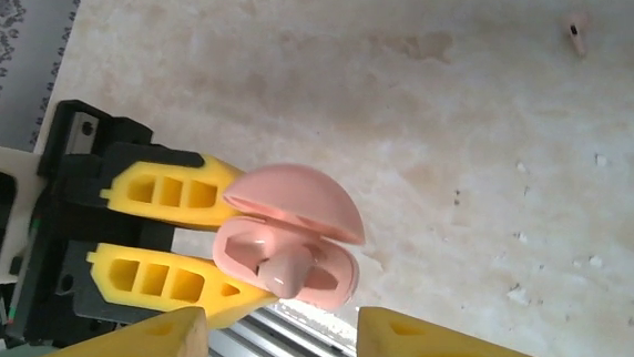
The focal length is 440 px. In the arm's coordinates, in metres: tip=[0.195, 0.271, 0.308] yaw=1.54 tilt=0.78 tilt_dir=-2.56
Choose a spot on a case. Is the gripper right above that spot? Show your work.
Case: at (289, 253)
Spot straight below the gripper: (463, 260)
Gap right in the picture ≈ -0.017 m
Gap up in the picture ≈ 0.014 m
Picture right, in the arm's axes = (cos(yaw), sin(yaw)) = (cos(1.54), sin(1.54)) = (0.031, 1.000)
Picture up, in the arm's axes = (-sin(yaw), cos(yaw)) = (-1.000, 0.031)
Move = gap right * picture right + gap up * picture up = -0.017 * (0.031, 1.000) + 0.014 * (-1.000, 0.031) = (-0.015, -0.017) m
New position = tip + move = (0.195, 0.271) + (-0.015, -0.017) = (0.180, 0.254) m
Distance to move = sqrt((-0.015)^2 + (-0.017)^2) = 0.023 m
Lined up (within 0.02 m)? 0.023 >= 0.02, so no
